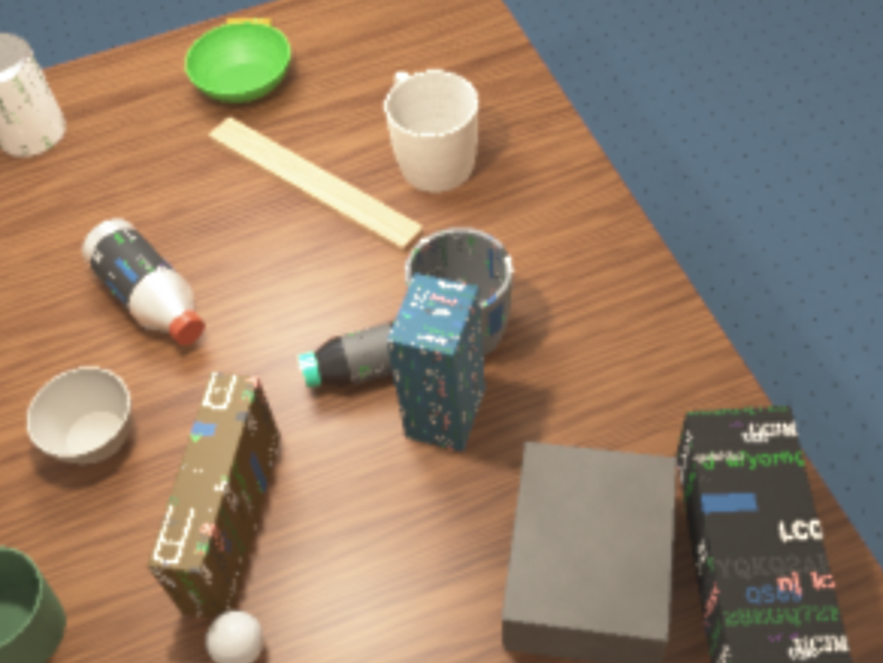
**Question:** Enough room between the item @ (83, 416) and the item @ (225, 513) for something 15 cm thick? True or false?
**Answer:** false

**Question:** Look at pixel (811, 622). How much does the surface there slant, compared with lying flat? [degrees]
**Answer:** 0°

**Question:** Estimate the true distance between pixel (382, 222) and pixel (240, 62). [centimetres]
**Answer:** 30 cm

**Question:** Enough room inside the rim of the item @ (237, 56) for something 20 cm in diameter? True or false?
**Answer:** false

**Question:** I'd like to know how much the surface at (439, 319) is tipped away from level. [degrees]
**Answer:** 0°

